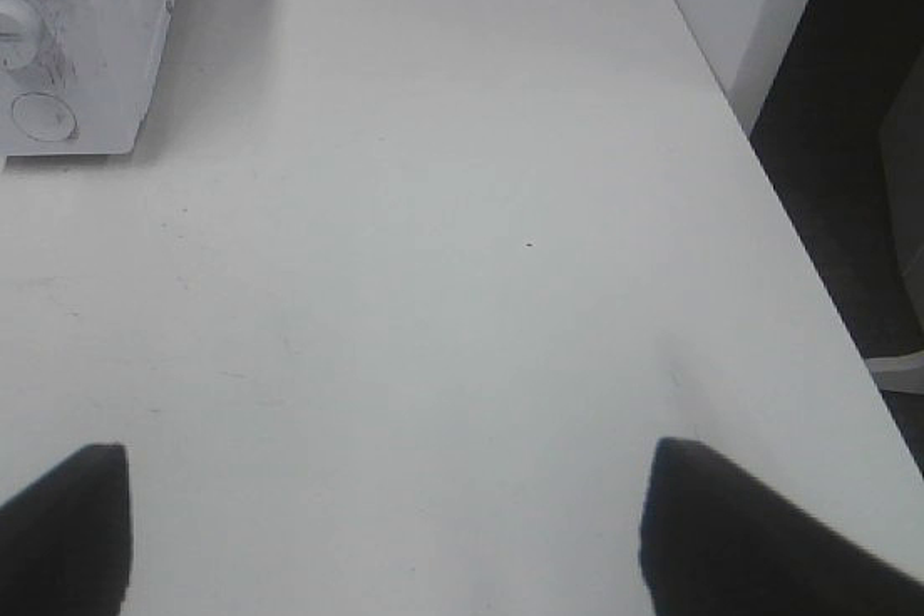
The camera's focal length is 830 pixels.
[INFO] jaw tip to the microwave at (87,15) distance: 403 mm
